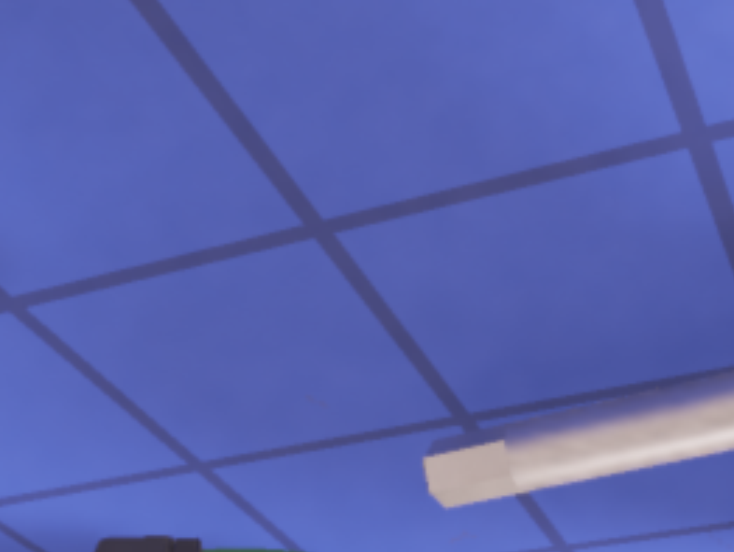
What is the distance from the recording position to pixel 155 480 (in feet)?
0.494

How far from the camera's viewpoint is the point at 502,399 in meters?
0.128

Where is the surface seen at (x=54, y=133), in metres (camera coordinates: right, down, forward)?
(-0.027, -0.012, 0.101)

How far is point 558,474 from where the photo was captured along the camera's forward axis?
11.5cm

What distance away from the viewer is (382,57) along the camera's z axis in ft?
0.296

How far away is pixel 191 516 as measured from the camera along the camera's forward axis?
0.519 feet

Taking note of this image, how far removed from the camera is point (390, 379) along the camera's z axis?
5.00 inches

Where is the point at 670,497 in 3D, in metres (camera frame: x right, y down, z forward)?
(0.039, 0.028, 0.143)

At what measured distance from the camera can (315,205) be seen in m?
0.105

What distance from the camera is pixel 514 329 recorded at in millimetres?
117

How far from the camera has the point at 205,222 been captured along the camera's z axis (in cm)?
10.9
